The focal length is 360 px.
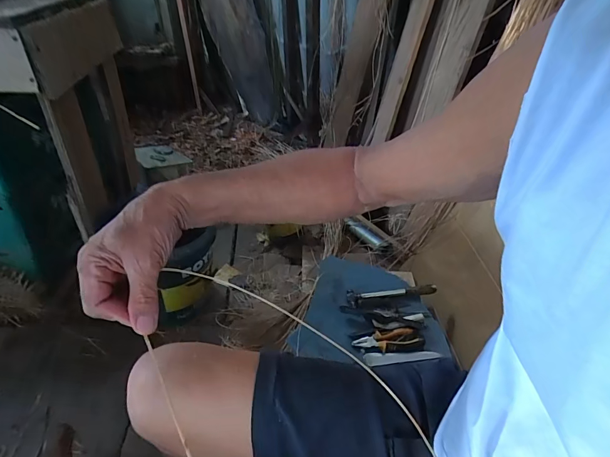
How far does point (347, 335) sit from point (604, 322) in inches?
26.42

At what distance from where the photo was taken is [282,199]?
0.390 m

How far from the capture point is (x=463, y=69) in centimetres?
116.0

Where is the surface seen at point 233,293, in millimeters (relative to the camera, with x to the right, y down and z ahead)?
(-233, 213, 1167)

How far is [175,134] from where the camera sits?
2.381 m

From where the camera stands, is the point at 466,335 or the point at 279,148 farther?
the point at 279,148

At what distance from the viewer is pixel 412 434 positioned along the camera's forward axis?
0.380 m

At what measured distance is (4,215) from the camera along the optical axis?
90.4cm

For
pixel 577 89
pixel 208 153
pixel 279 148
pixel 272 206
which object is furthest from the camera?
pixel 208 153

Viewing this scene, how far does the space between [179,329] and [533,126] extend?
1.010 metres

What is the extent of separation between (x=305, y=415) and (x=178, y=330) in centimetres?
73.1

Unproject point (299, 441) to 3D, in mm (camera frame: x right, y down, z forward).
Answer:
(-6, 222, 375)

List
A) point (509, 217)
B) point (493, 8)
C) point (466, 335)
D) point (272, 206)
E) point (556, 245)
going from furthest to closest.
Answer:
point (493, 8)
point (466, 335)
point (272, 206)
point (509, 217)
point (556, 245)

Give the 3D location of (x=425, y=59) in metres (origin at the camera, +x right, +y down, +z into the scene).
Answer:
(0.485, -0.679, 1.443)

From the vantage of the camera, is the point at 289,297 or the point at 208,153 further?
the point at 208,153

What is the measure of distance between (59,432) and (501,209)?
931 mm

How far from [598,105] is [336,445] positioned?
14.52 inches

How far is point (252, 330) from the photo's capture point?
983mm

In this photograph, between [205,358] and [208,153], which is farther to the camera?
[208,153]

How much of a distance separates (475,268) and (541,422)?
70.6 cm

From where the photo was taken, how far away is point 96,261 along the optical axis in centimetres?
31.5

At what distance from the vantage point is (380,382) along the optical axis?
426 millimetres

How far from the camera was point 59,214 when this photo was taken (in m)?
1.031
